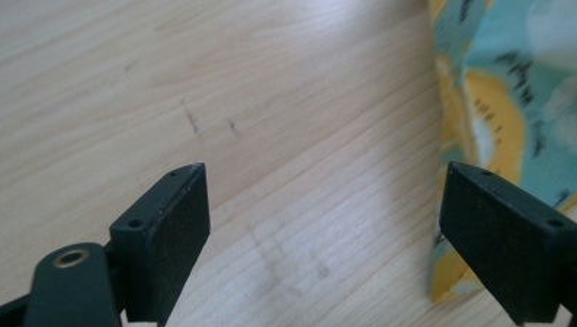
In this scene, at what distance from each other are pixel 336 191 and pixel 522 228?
0.104 meters

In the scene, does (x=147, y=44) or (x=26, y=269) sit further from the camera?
(x=147, y=44)

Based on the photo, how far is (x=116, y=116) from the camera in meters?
0.211

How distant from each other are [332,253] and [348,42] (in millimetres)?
144

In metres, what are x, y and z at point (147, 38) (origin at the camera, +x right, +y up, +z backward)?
(-0.109, 0.097, -0.244)

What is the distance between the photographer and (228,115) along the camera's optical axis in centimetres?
20.0

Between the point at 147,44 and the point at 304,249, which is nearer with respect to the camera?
the point at 304,249

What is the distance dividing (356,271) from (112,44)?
0.243 m

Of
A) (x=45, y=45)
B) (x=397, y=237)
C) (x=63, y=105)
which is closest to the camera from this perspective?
(x=397, y=237)

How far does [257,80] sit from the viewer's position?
0.211 meters

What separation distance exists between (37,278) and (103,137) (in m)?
0.168

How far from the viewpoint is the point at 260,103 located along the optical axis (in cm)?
20.2

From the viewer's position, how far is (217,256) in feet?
0.525

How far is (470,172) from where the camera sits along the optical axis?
90mm

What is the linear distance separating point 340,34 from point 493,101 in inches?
4.47

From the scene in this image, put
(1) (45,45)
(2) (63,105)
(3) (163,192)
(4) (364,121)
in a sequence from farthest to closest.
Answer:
(1) (45,45) → (2) (63,105) → (4) (364,121) → (3) (163,192)

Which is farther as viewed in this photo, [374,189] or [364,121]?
[364,121]

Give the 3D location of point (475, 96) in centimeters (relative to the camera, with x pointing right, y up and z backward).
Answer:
(9.0, 3.2, -14.9)

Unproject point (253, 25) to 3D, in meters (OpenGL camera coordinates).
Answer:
(-0.026, 0.104, -0.237)

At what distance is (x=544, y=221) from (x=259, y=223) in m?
0.123

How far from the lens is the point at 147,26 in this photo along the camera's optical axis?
9.87 inches

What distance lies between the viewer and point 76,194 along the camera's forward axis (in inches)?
7.37

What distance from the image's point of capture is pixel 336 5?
0.237 metres
